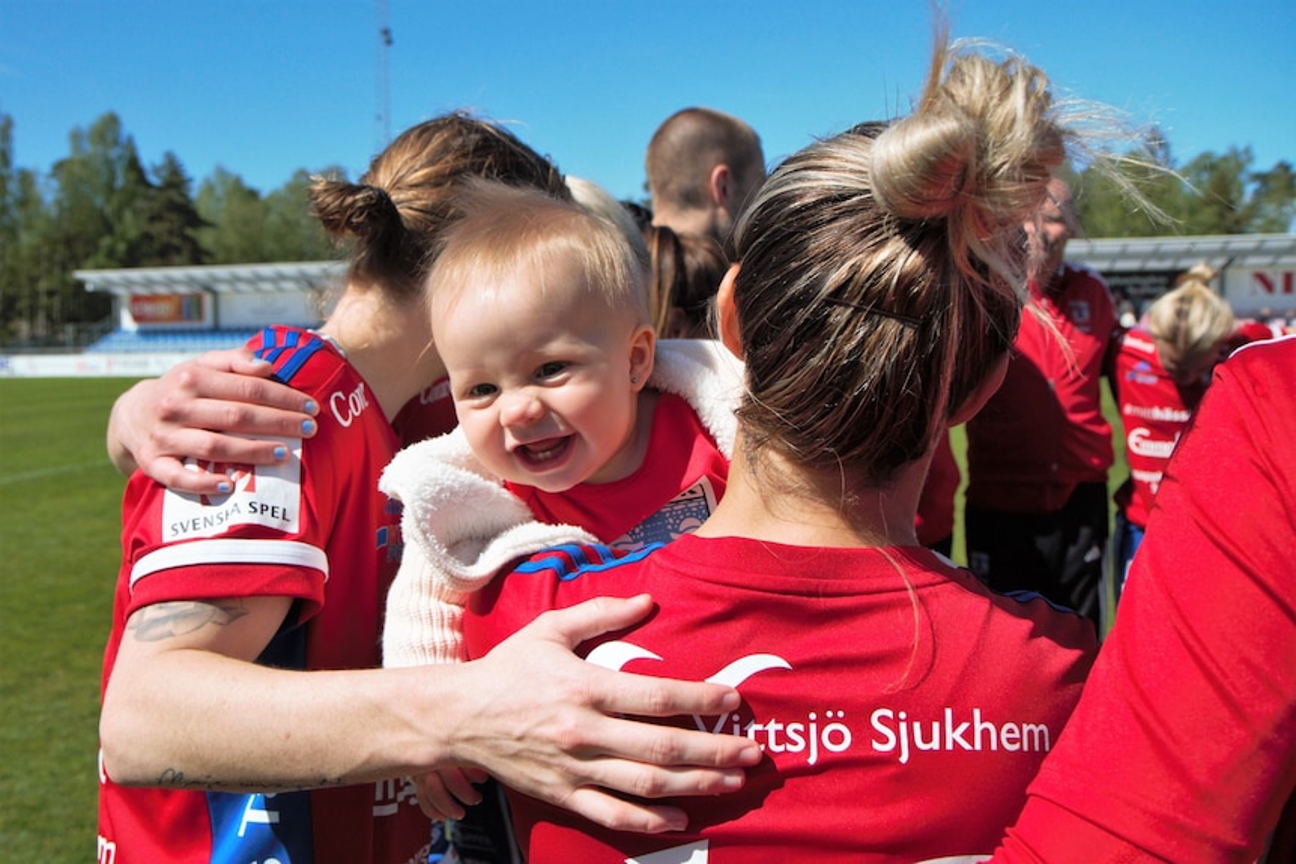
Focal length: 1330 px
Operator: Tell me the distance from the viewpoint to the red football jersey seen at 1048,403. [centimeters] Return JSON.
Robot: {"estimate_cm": 265}
